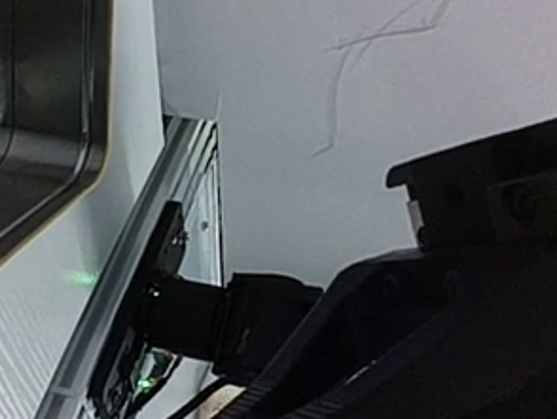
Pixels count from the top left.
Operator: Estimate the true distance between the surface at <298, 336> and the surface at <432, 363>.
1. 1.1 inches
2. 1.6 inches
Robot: 2.
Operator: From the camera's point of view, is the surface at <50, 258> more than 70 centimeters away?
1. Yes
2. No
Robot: 2.
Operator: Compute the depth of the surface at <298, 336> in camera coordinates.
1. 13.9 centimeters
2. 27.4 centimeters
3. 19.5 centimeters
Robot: 1.
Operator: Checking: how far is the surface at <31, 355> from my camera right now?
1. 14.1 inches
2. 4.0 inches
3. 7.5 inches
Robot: 1.
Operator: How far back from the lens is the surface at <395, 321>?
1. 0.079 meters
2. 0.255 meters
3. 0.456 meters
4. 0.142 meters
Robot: 4.
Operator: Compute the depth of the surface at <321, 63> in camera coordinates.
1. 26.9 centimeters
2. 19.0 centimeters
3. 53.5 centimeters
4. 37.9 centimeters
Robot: 3.
